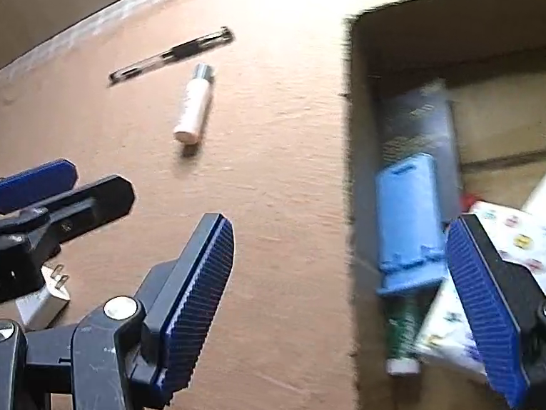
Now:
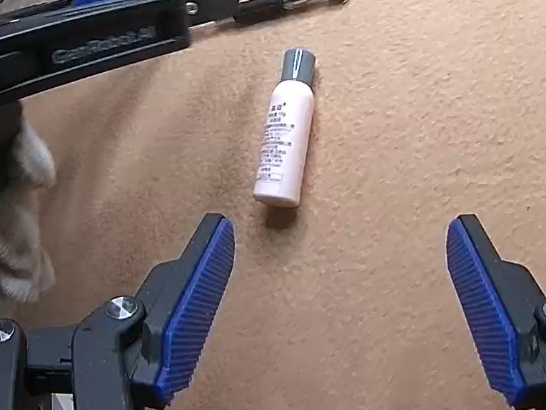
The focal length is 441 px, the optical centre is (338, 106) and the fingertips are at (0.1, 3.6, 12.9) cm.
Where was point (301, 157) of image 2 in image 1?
[201, 116]
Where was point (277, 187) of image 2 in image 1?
[184, 127]
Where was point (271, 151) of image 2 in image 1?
[183, 111]
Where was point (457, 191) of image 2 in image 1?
[278, 123]
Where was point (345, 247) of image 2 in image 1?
[220, 159]
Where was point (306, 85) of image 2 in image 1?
[206, 80]
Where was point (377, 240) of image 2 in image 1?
[236, 153]
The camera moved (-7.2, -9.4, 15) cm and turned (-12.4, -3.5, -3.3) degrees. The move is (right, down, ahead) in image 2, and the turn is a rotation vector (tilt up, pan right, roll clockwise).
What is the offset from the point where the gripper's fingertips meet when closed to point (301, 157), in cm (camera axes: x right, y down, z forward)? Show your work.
Same point in image 1: (201, 116)
Lens distortion: small
Corrected for the turn = (201, 116) rotated by (12.4, 3.5, 3.3) degrees = (230, 13)
Parallax in y = 13 - 157 = -144 px
Pixels from centre = 13 - 106 = -93 px
Depth = (focal length * move down - pixels from centre * move ahead) / parallax = (441 * (-9.4) - (-93) * 15) / (-144) = (-4145.4 - (-1395)) / (-144) = -2750.4 / (-144) = 19.1 cm
Right of the camera = (x - centre x) * depth / focal length = (301 - 338) * 19.1 / 441 = -1.6 cm
Down from the camera = (y - centre y) * depth / focal length = (157 - 106) * 19.1 / 441 = 2.2 cm
Offset = (right, down, depth) - fingertips = (-1.6, 2.2, 19.1) - (0.1, 3.6, 12.9) = (-1.7, -1.4, 6.2) cm
Is that point where the fingertips would close? no
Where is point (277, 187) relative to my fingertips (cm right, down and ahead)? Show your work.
Same point in image 1: (184, 127)
Lens distortion: small
Corrected for the turn = (184, 127) rotated by (12.4, 3.5, 3.3) degrees = (213, 23)
Parallax in y = 23 - 187 = -164 px
Pixels from centre = 23 - 106 = -83 px
Depth = (focal length * move down - pixels from centre * move ahead) / parallax = (441 * (-9.4) - (-83) * 15) / (-164) = (-4145.4 - (-1245)) / (-164) = -2900.4 / (-164) = 17.7 cm
Right of the camera = (x - centre x) * depth / focal length = (277 - 338) * 17.7 / 441 = -2.4 cm
Down from the camera = (y - centre y) * depth / focal length = (187 - 106) * 17.7 / 441 = 3.3 cm
Offset = (right, down, depth) - fingertips = (-2.4, 3.3, 17.7) - (0.1, 3.6, 12.9) = (-2.5, -0.3, 4.8) cm
Is that point where the fingertips would close? no
